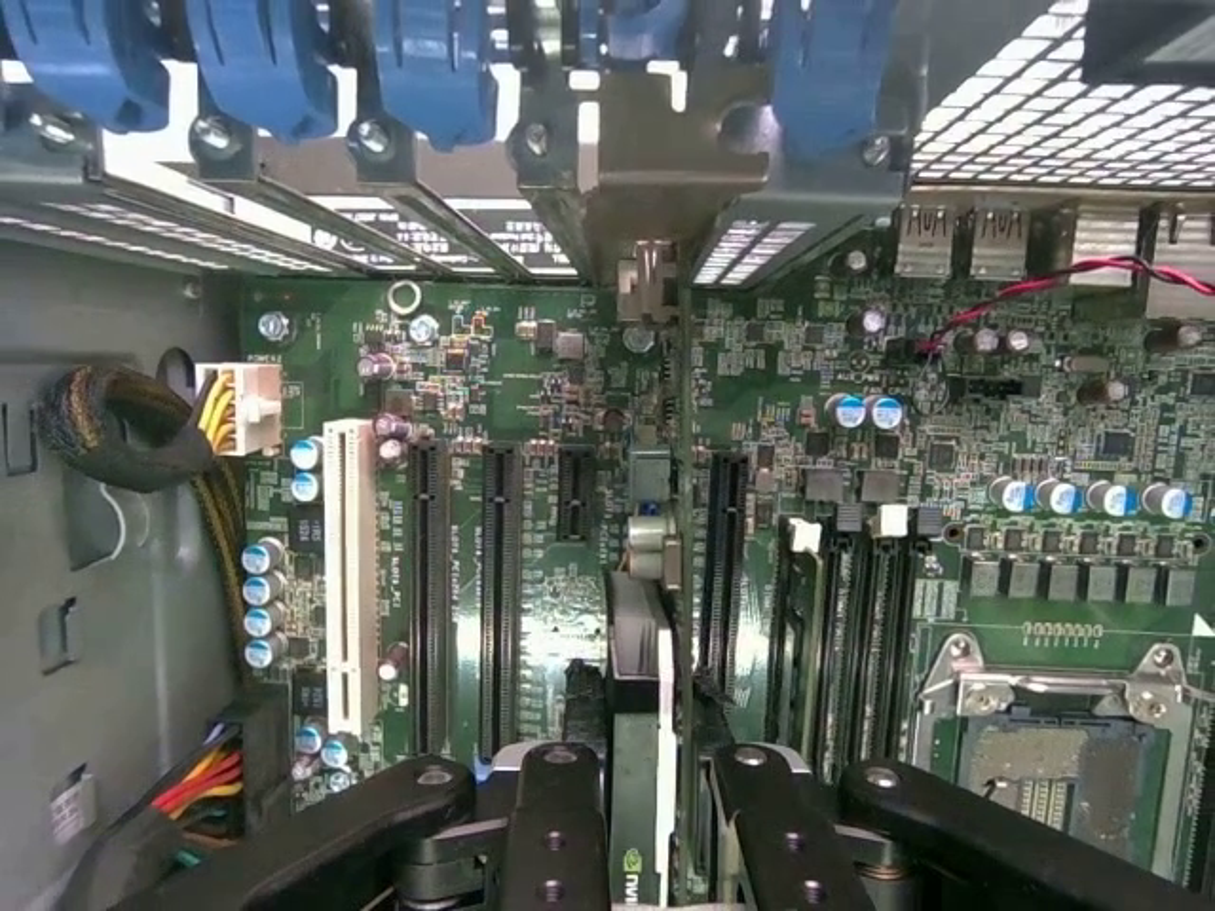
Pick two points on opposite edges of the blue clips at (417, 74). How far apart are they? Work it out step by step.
Real span ≈ 1.2 cm
Opposite edges: (377, 77), (491, 70)
Span in pixels = sqrt((491 - 377)^2 + (77 - 70)^2) = 114 px
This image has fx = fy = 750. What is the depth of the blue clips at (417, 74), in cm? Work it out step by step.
Distance = focal length * real span / span in pixels = 750 * 1.2 / 114 = 7.9 cm
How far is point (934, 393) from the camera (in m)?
0.198
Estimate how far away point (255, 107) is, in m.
0.082
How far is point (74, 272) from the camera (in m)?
0.155
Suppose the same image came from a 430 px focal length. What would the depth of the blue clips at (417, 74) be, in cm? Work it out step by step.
Distance = focal length * real span / span in pixels = 430 * 1.2 / 114 = 4.5 cm
